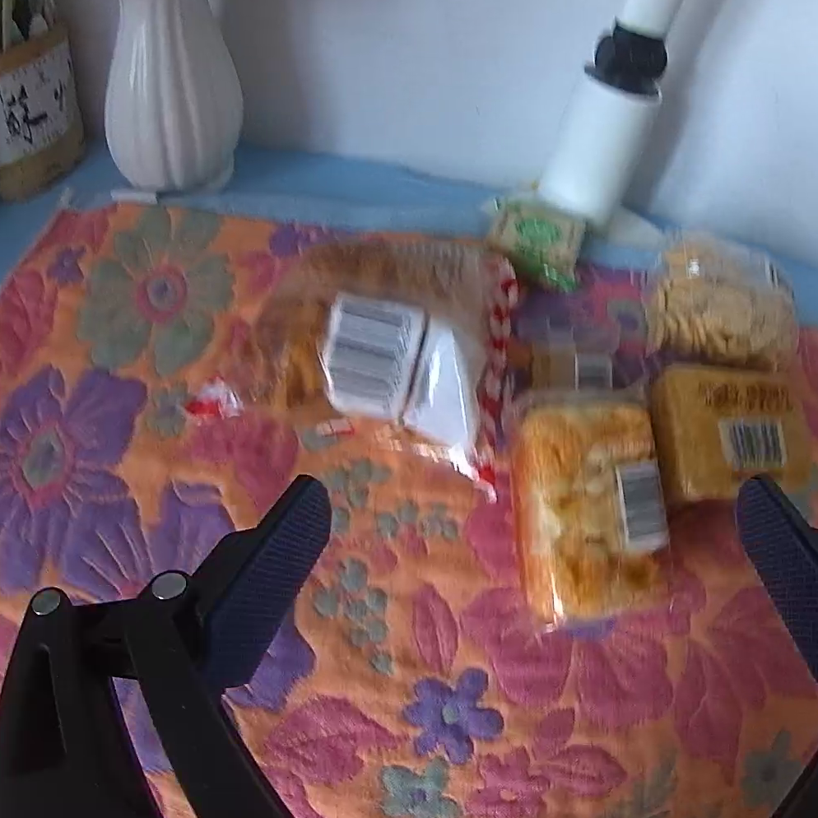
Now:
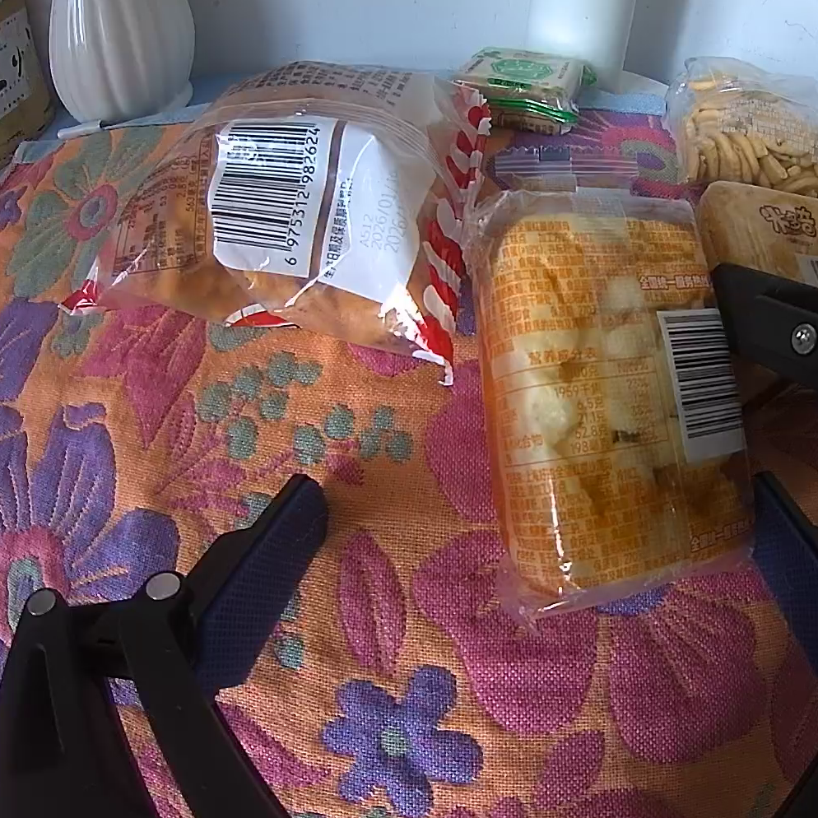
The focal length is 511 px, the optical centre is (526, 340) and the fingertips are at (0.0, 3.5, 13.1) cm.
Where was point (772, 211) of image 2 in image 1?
[707, 387]
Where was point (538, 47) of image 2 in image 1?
[551, 198]
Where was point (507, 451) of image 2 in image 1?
[527, 543]
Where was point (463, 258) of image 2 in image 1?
[500, 415]
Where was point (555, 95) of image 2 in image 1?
[563, 263]
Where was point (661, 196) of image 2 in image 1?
[629, 378]
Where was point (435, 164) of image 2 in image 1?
[486, 347]
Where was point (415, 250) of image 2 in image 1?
[474, 414]
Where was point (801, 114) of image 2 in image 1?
[747, 298]
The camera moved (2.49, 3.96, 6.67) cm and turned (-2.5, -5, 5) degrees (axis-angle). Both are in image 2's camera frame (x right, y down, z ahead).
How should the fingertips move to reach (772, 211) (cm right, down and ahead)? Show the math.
In image 1: (707, 387)
Lens distortion: too large to triangulate
Depth by eye ≈ 12.7 cm
Right of the camera ≈ 6.8 cm
Down from the camera ≈ -3.6 cm
From the fingertips = (right, down, depth) − fingertips = (6.8, -3.6, 12.7) − (0.0, 3.5, 13.1) = (6.8, -7.1, -0.4) cm
Between the fingers? no
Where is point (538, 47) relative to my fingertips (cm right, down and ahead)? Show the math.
In image 1: (551, 198)
Lens distortion: too large to triangulate
Depth by eye ≈ 20.4 cm
Right of the camera ≈ 0.6 cm
Down from the camera ≈ -13.3 cm
From the fingertips = (right, down, depth) − fingertips = (0.6, -13.3, 20.4) − (0.0, 3.5, 13.1) = (0.6, -16.8, 7.3) cm
Between the fingers? no
